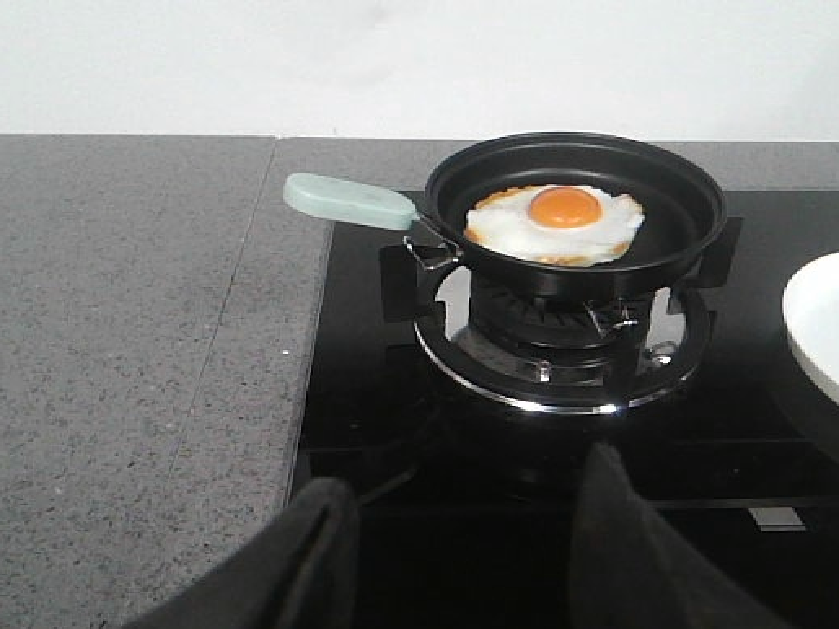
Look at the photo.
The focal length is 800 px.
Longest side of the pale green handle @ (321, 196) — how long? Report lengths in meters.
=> 0.064
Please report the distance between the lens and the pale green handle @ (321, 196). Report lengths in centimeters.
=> 37.3
